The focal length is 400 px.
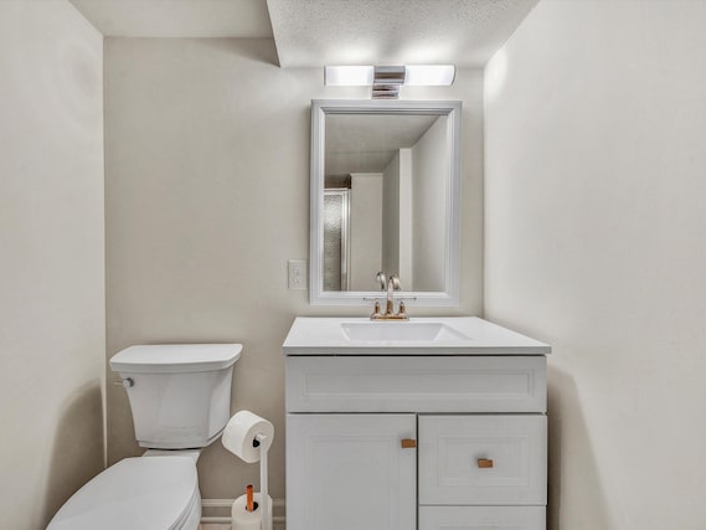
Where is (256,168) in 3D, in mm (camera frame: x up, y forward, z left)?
(413, 1692, 414)

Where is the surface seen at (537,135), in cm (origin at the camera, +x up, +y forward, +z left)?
(42, 132, -60)

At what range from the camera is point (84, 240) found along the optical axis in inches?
59.9

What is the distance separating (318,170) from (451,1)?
75cm

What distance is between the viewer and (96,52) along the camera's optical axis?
159cm

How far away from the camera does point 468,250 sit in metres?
1.77

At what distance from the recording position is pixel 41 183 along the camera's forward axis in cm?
128

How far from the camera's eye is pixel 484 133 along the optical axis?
175 cm

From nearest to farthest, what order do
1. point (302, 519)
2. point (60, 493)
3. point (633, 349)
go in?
point (633, 349) < point (302, 519) < point (60, 493)

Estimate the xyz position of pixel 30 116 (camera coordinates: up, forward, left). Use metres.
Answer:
(0.47, 1.23, 1.02)

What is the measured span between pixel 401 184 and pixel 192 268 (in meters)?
0.96

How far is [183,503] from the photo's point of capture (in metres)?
1.09

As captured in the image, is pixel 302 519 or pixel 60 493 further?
pixel 60 493

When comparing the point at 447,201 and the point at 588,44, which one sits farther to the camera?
the point at 447,201

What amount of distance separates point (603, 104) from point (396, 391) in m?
0.93

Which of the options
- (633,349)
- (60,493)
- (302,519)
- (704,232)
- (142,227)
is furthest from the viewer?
(142,227)

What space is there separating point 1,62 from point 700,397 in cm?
189

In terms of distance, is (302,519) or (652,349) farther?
(302,519)

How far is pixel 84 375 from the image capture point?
1530mm

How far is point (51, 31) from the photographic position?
1.34 meters

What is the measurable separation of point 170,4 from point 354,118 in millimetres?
797

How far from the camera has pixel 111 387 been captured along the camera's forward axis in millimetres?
1689

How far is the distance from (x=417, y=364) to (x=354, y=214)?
757 millimetres
